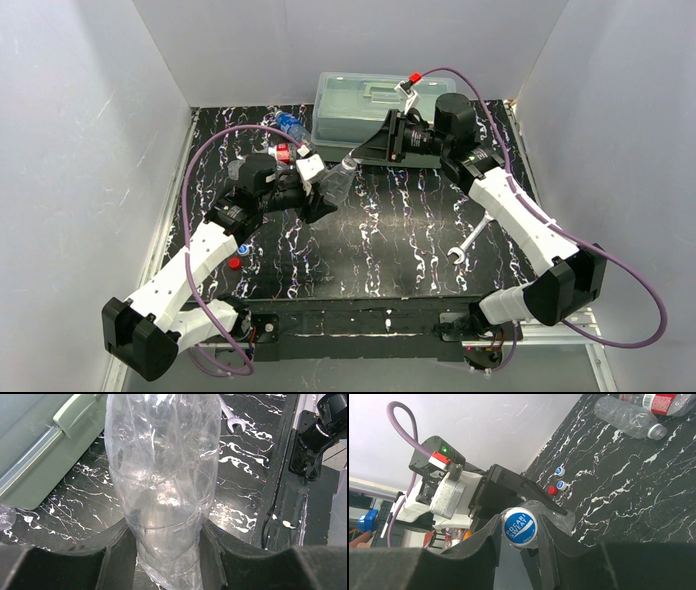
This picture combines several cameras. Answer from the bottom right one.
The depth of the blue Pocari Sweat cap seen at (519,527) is 0.14 metres.
